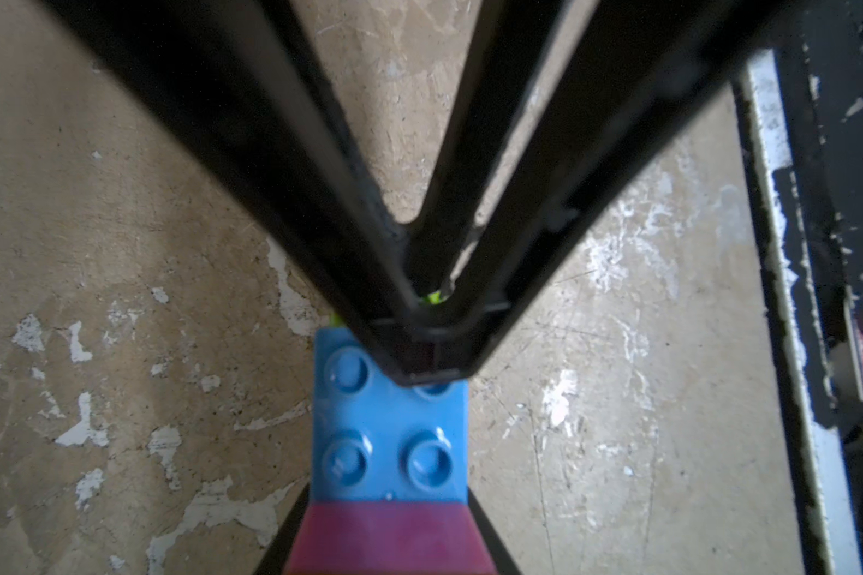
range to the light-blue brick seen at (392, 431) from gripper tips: 3.3 centimetres
